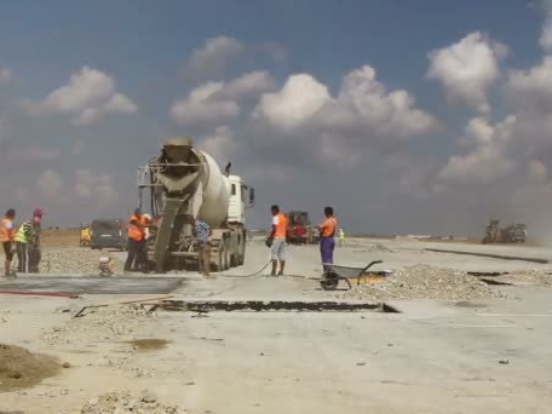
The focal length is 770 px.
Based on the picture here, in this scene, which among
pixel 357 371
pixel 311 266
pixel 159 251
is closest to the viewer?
pixel 357 371

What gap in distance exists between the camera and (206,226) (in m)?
23.1

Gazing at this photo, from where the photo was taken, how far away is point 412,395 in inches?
281

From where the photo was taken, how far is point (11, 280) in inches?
778

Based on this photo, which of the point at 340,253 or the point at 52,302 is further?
the point at 340,253

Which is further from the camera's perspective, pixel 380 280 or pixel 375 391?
pixel 380 280

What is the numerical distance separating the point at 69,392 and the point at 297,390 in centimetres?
210

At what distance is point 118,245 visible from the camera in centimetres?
4485

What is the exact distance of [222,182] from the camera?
2638 centimetres

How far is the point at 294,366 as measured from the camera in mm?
8580

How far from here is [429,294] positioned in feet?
55.6

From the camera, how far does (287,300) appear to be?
15.6m

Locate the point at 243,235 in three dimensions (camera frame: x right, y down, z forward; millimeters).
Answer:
(-1291, 1144, 30788)

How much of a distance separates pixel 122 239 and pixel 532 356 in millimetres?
37504

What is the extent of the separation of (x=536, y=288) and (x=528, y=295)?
2.19 m

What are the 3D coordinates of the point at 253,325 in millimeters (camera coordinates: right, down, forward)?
(-358, 1883, 12229)

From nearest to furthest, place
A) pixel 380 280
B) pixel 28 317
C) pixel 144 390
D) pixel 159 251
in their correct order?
pixel 144 390, pixel 28 317, pixel 380 280, pixel 159 251

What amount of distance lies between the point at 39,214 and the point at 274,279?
7.32m

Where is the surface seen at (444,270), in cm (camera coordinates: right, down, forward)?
(423, 159, 1935)

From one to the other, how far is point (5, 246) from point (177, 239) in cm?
520

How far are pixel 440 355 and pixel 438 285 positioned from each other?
8563 mm

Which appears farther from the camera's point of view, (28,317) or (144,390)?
(28,317)

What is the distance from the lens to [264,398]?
22.6ft
